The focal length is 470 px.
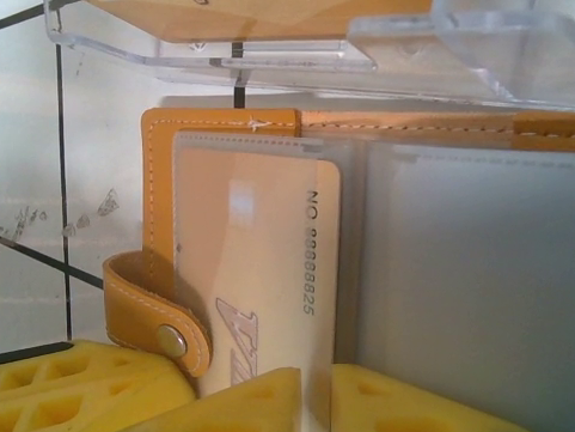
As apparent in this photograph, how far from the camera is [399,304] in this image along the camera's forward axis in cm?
8.8

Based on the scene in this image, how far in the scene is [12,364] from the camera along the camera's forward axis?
0.132 meters

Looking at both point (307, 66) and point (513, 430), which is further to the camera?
point (307, 66)

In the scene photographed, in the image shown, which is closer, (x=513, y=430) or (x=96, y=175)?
(x=513, y=430)

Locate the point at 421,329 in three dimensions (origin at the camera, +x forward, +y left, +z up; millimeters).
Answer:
(86, -25, -21)

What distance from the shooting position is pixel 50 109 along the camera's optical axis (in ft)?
0.608

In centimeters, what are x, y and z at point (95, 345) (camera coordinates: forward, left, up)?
(13.7, 5.5, -3.7)

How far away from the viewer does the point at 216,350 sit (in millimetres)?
115

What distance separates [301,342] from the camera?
0.313 feet

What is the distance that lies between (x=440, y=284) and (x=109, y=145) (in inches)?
4.71

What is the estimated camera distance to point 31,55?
0.193 m

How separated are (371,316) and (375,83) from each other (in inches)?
1.75

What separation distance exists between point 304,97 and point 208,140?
0.026 meters

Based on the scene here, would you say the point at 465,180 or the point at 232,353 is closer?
the point at 465,180

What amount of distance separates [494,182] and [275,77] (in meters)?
0.053

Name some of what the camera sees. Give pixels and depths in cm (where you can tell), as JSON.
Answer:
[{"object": "VIP card", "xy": [260, 241], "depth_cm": 10.1}, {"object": "clear tray", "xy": [283, 53]}]

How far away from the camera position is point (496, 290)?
0.250 ft

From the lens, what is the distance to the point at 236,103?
0.115 m
